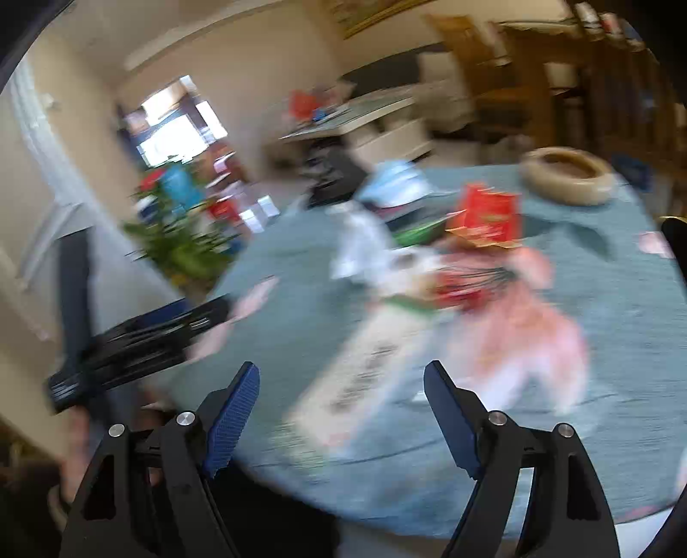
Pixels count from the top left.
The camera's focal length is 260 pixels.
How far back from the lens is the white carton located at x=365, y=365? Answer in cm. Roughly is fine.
The depth is 20 cm.
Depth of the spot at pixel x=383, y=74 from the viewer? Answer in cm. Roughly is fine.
That's 212 cm.
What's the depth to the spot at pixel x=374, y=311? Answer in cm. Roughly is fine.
The depth is 24 cm.
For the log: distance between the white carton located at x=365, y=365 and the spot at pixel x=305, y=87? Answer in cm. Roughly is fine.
Looks like 387 cm.
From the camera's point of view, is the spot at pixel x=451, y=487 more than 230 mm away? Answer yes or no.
no
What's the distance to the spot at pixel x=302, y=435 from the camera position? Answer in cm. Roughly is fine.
Roughly 18 cm from the viewpoint.
